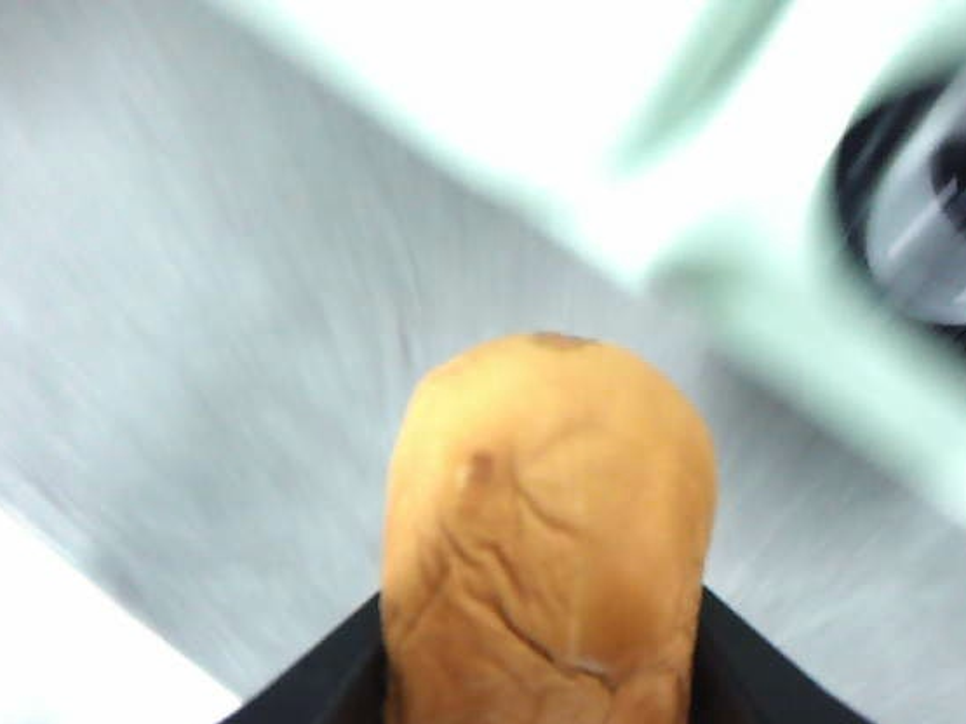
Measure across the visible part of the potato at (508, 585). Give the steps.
Real size ≈ 4.0 cm
Edges: (381, 579), (701, 595)
Apparent size = √((701 − 381)² + (595 − 579)²) = 320 px
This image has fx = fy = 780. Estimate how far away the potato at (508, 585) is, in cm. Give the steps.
Distance from the camera = focal length × real size ÷ apparent size = 780 × 4.0 ÷ 320 = 9.8 cm
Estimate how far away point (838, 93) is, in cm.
14.5
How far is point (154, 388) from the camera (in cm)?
26.7
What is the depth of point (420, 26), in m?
0.217
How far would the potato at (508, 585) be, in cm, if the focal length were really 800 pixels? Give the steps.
Distance from the camera = focal length × real size ÷ apparent size = 800 × 4.0 ÷ 320 = 10.0 cm
